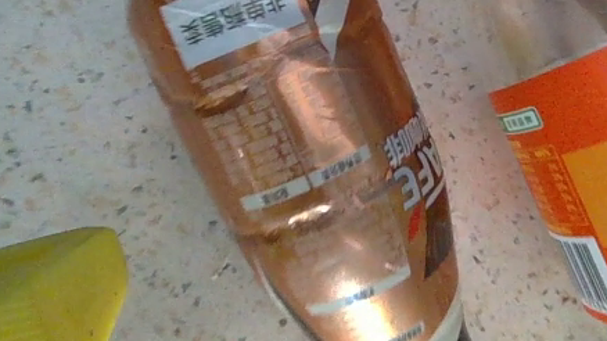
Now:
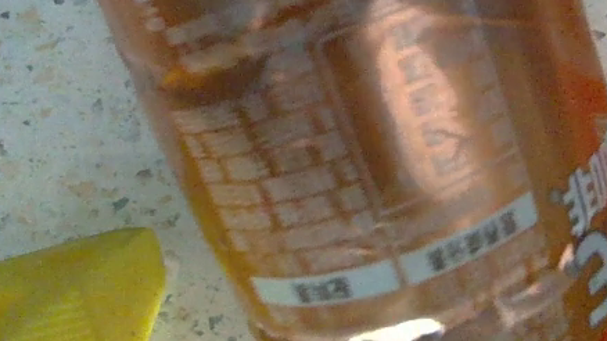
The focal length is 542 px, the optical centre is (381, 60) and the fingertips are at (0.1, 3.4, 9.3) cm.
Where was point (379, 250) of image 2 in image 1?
[300, 171]
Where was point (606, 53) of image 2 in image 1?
[433, 95]
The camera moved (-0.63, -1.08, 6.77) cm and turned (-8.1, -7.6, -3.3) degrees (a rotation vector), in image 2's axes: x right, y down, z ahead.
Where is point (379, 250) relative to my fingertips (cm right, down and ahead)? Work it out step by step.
Match in image 1: (300, 171)
Lens distortion: small
With the camera's turn undone = (300, 171) rotated by (8.1, 7.6, 3.3) degrees = (369, 89)
Disparity in y = 89 - 250 = -161 px
Pixels from centre = 89 - 60 = 29 px
Depth = (focal length · move down - pixels from centre · move ahead) / disparity = (542 · (-1.08) - 29 · 6.77) / (-161) = (-585.36 - 196.33) / (-161) = -781.69 / (-161) = 4.9 cm
Right of the camera = (x - centre x) · depth / focal length = (379 - 381) · 4.9 / 542 = 0.0 cm
Down from the camera = (y - centre y) · depth / focal length = (250 - 60) · 4.9 / 542 = 1.7 cm
From the fingertips = (right, down, depth) - fingertips = (0.0, 1.7, 4.9) - (0.1, 3.4, 9.3) = (-0.1, -1.7, -4.4) cm
Between the fingers? no
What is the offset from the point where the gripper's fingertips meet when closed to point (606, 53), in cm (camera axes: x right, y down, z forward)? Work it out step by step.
Match in image 1: (433, 95)
Lens distortion: small
With the camera's turn undone = (433, 95) rotated by (8.1, 7.6, 3.3) degrees = (507, 23)
Disparity in x = 507 - 606 = -99 px
Pixels from centre = 507 - 381 = 126 px
Depth = (focal length · move right - pixels from centre · move ahead) / disparity = (542 · (-0.63) - 126 · 6.77) / (-99) = (-341.46 - 853.02) / (-99) = -1194.48 / (-99) = 12.1 cm
Right of the camera = (x - centre x) · depth / focal length = (606 - 381) · 12.1 / 542 = 5.0 cm
Down from the camera = (y - centre y) · depth / focal length = (53 - 60) · 12.1 / 542 = -0.2 cm
From the fingertips = (right, down, depth) - fingertips = (5.0, -0.2, 12.1) - (0.1, 3.4, 9.3) = (4.9, -3.6, 2.8) cm
Between the fingers? no
